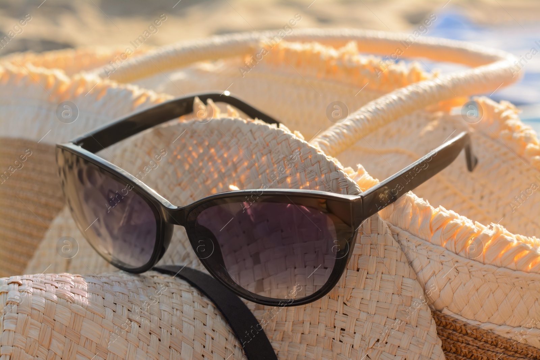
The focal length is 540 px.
how long is the sunglasses left lens at (108, 213)
I need it in centimeters. No need to be exact. Just the number.
=> 6
Whats the length of the sunglasses right lens at (270, 244)
I need it in centimeters. No need to be exact. Just the number.
=> 5
What is the distance between the sunglasses temple arm at (157, 119) and the sunglasses at (231, 219), measured point to point? I need it in centimeters. No need to be exact. Just the number.
=> 9
What is the Euclidean distance between the black sunglasses frame at (179, 216) and the sunglasses right lens at (270, 244)? I need it in centimeters. No need to be exact. Just the number.
=> 4
